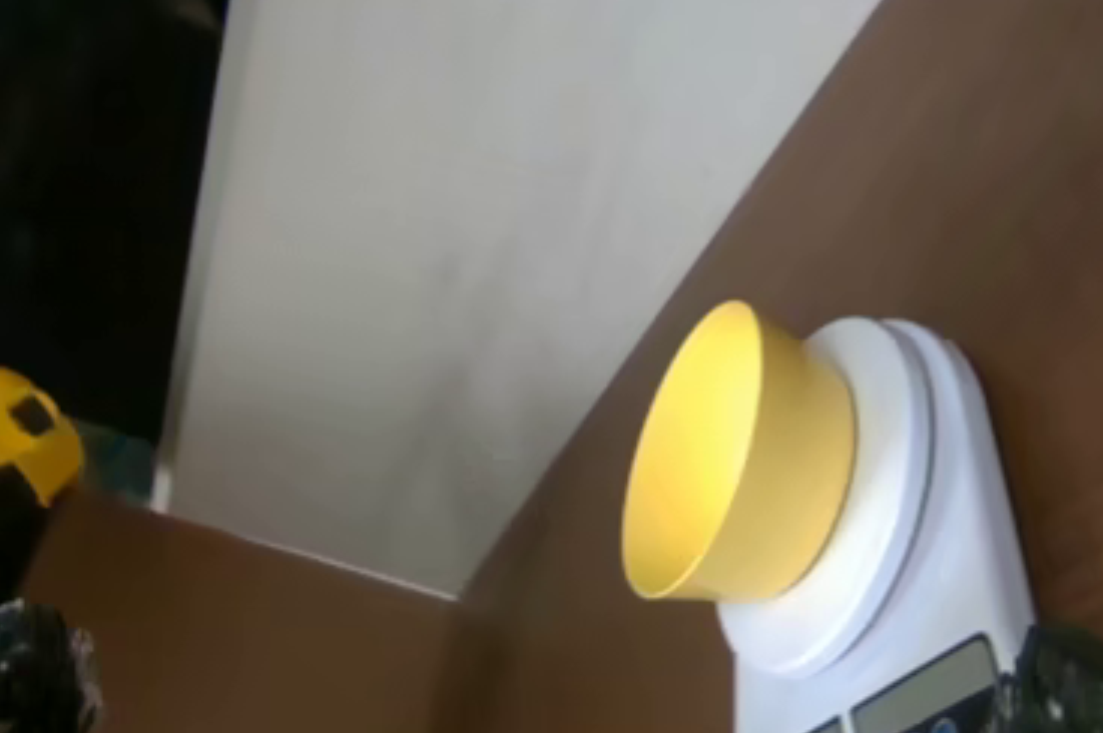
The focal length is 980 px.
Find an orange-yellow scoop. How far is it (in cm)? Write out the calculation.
Pixel: (776, 470)
Opposite edges: (709, 600), (776, 328)
Size in the image = sqrt((776 - 709)^2 + (600 - 328)^2) = 280 px
True size ≈ 10.0 cm
Depth = focal length * true size / size in the image = 980 * 10.0 / 280 = 35.0 cm
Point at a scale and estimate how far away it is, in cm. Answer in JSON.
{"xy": [876, 650], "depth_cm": 32.2}
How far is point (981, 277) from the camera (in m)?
0.385
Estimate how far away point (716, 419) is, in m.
0.429
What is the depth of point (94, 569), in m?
1.082
